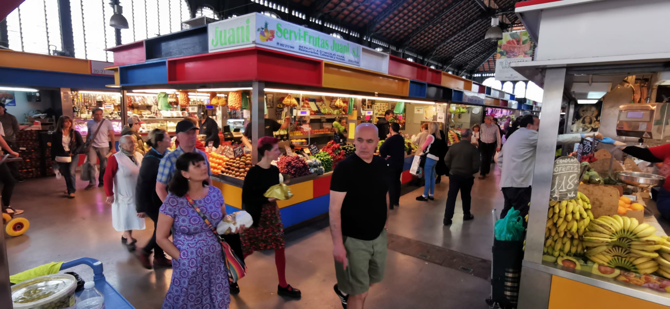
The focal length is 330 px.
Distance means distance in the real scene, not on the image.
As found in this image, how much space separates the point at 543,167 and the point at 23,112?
14.3m

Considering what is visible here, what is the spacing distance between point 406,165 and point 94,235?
6.78 meters

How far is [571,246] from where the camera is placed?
2.60 m

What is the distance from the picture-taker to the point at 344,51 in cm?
617

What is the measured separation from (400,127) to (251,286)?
969cm

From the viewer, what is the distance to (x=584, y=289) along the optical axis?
2332 mm

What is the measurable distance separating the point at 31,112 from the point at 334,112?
9.66 m

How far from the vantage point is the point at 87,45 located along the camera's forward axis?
1391 centimetres

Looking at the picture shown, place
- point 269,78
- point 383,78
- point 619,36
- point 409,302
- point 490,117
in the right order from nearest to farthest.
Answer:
point 619,36, point 409,302, point 269,78, point 383,78, point 490,117

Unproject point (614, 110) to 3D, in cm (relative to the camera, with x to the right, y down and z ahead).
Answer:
(372, -59, 438)

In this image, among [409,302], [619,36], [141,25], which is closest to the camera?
[619,36]

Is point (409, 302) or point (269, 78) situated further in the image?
point (269, 78)

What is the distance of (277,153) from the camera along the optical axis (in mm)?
3703

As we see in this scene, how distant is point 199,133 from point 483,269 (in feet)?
22.8

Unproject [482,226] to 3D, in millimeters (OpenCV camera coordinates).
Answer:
(2724, 1330, 6086)

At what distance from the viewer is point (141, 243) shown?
195 inches

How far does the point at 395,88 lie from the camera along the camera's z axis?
7938 mm

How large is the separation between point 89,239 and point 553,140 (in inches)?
240

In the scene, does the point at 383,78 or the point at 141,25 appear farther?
the point at 141,25

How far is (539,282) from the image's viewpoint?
2498 mm

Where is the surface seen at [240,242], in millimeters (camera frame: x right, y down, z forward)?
(-1019, 947, 3543)

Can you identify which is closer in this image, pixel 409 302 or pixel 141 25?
pixel 409 302

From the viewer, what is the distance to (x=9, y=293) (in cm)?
103
